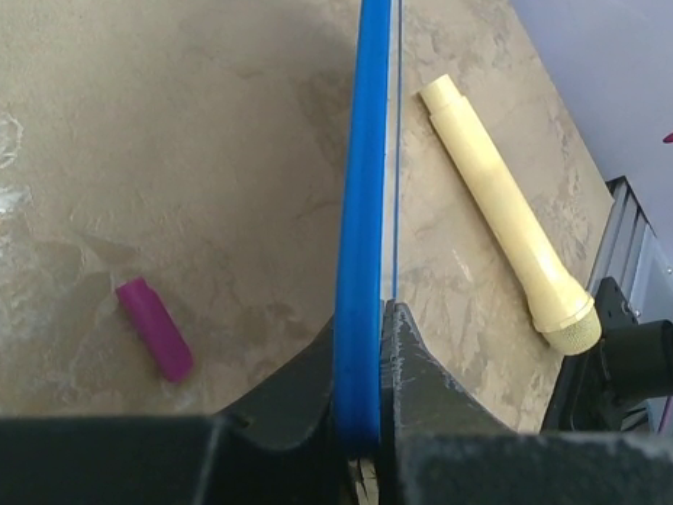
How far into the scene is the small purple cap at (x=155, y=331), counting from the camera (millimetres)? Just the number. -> 216
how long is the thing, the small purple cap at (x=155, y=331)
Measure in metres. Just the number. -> 0.043
